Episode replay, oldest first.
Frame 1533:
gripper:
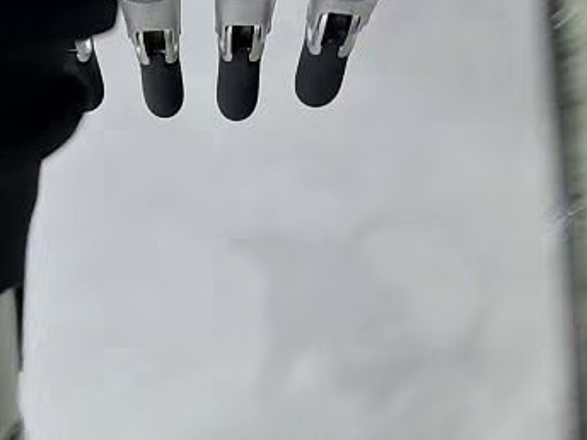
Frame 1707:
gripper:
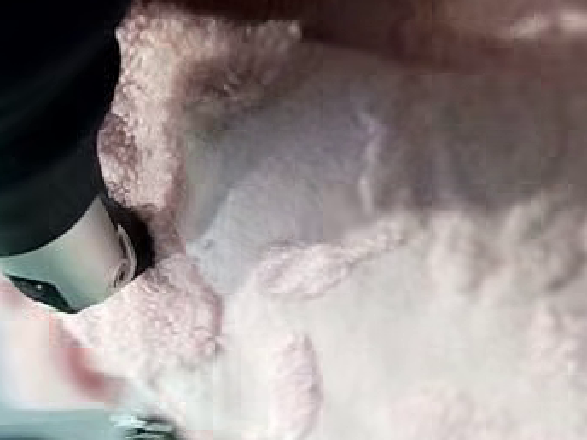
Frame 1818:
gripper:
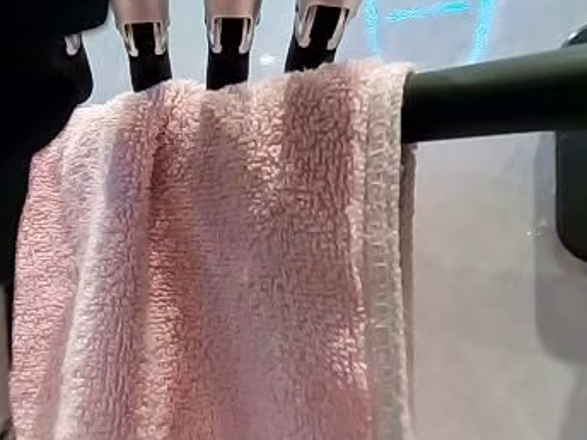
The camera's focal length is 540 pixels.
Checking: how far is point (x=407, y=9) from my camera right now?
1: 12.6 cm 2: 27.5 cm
2: 27.5 cm
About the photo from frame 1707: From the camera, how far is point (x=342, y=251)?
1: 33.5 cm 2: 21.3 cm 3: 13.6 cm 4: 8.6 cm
3: 13.6 cm
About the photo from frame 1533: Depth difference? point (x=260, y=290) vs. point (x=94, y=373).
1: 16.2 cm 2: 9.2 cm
2: 9.2 cm
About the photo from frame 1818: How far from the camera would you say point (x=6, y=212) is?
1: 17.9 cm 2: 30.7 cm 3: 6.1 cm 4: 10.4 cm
3: 6.1 cm
